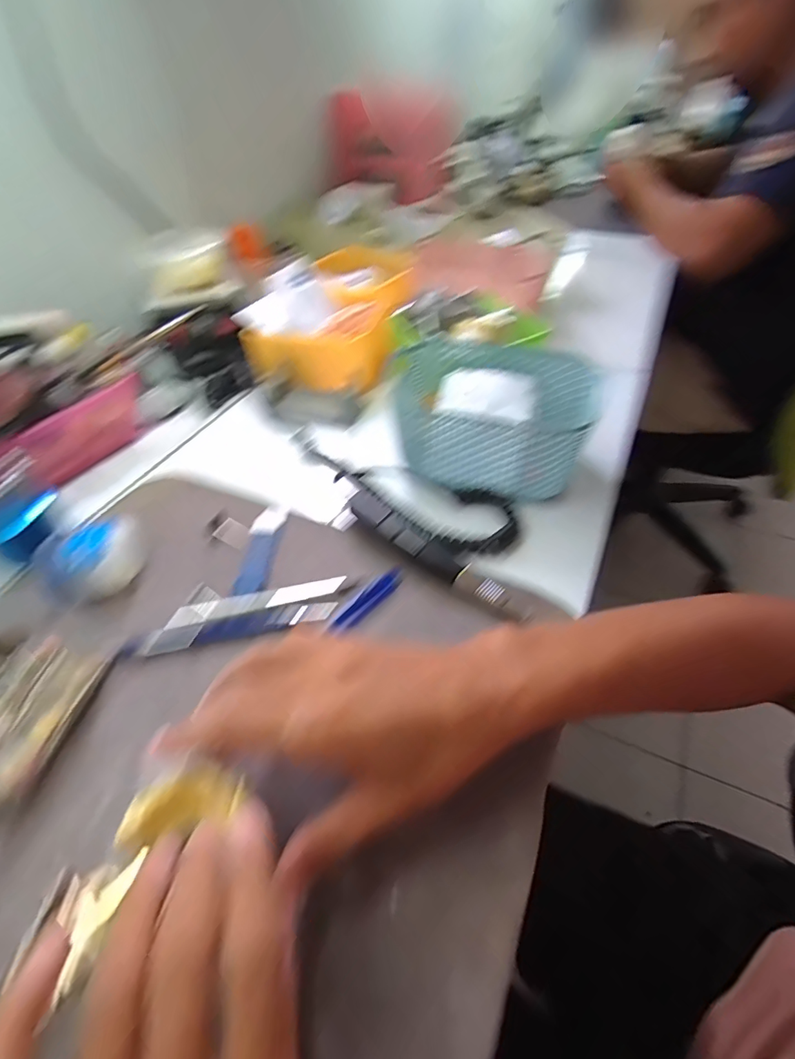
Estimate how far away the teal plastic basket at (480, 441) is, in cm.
42.3
